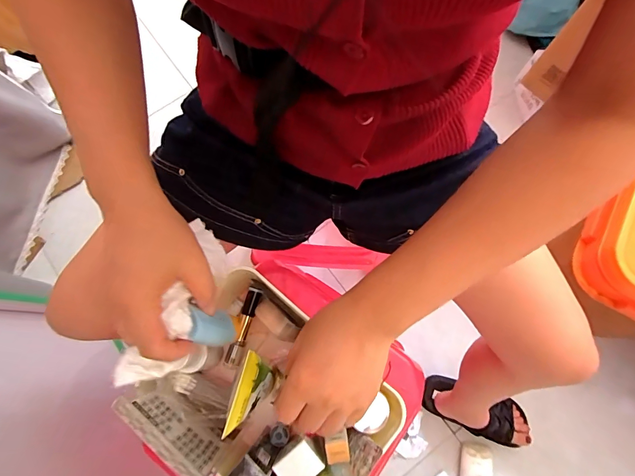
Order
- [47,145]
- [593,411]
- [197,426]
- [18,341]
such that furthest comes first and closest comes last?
1. [47,145]
2. [593,411]
3. [18,341]
4. [197,426]

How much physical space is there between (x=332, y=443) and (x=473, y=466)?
0.669 m

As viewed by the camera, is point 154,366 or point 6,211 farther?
point 6,211

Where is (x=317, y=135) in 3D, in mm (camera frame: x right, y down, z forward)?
(0, -86, 297)

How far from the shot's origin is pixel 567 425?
883 millimetres

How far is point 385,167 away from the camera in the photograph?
351 mm

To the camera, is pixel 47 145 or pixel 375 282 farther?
pixel 47 145

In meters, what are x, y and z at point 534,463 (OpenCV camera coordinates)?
(0.509, 0.531, 0.836)

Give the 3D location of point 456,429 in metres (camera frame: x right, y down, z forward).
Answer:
(0.333, 0.458, 0.851)

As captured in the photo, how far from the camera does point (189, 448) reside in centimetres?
33.5

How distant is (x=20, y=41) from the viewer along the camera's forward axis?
98.2 cm

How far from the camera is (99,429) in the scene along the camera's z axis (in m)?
0.708

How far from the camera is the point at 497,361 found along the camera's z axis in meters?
0.526

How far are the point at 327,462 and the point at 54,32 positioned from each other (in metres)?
0.425

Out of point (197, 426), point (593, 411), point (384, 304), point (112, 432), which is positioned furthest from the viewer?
point (593, 411)

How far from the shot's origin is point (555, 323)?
1.398 feet

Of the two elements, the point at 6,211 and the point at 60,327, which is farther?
the point at 6,211

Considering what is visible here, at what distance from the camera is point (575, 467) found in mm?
855

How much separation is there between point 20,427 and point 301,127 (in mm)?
695

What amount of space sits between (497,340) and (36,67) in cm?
131.4

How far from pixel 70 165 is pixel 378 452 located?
1.142 m

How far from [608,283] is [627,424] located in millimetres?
544

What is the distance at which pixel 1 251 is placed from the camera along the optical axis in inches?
35.92
